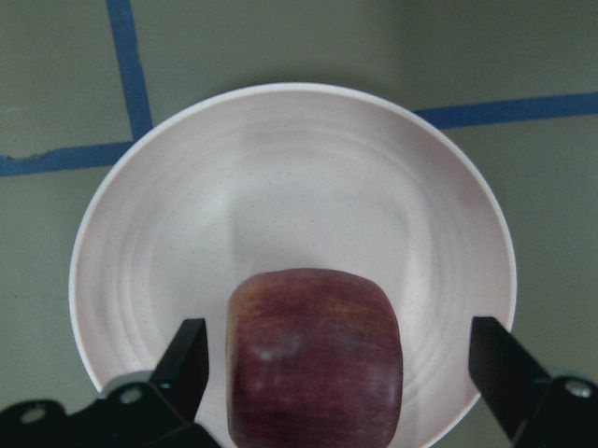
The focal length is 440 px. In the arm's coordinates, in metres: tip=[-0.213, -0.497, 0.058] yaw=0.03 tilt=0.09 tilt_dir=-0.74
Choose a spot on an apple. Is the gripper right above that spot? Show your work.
Apple: at (315, 358)
Going straight down, the gripper lands at: (338, 328)
Error right in the picture ≈ -0.009 m
Error up in the picture ≈ -0.003 m
Picture right, in the arm's axes = (cos(yaw), sin(yaw)) = (cos(0.03), sin(0.03)) = (1.000, 0.030)
Picture up, in the arm's axes = (-sin(yaw), cos(yaw)) = (-0.030, 1.000)
Move = error right × picture right + error up × picture up = -0.009 × (1.000, 0.030) + (-0.003) × (-0.030, 1.000) = (-0.009, -0.003) m
New position = tip + move = (-0.213, -0.497) + (-0.009, -0.003) = (-0.222, -0.500) m
Length of the move = √((-0.009)² + (-0.003)²) = 0.009 m
Lined up (within 0.02 m)? 0.009 < 0.02, so yes
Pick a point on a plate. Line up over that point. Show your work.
Plate: at (281, 187)
Going straight down, the gripper lands at: (338, 328)
Error right in the picture ≈ -0.020 m
Error up in the picture ≈ 0.043 m
Picture right, in the arm's axes = (cos(yaw), sin(yaw)) = (cos(0.03), sin(0.03)) = (1.000, 0.030)
Picture up, in the arm's axes = (-sin(yaw), cos(yaw)) = (-0.030, 1.000)
Move = error right × picture right + error up × picture up = -0.020 × (1.000, 0.030) + 0.043 × (-0.030, 1.000) = (-0.021, 0.042) m
New position = tip + move = (-0.213, -0.497) + (-0.021, 0.042) = (-0.234, -0.455) m
Length of the move = √((-0.021)² + 0.042²) = 0.047 m
Lined up before moving (within 0.02 m)? 0.047 ≥ 0.02, so no
